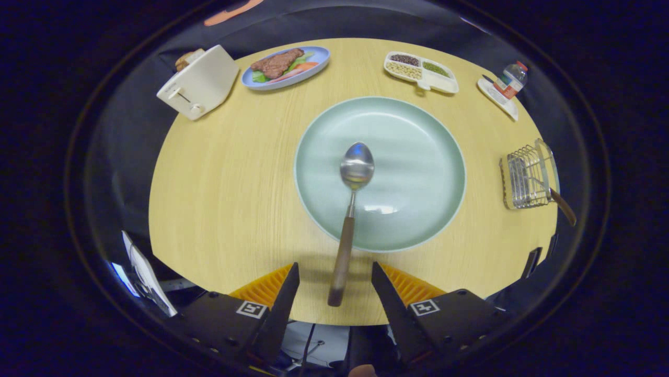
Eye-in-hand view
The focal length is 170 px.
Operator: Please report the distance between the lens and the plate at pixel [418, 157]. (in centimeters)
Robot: 19.6
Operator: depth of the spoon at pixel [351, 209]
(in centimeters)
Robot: 17.3
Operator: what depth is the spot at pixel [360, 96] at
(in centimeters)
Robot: 23.3
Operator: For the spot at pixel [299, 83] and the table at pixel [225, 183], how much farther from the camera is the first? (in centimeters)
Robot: 4.1
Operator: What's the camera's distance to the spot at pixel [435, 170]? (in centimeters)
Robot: 19.0
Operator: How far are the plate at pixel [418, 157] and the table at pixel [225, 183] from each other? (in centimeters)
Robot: 27.8
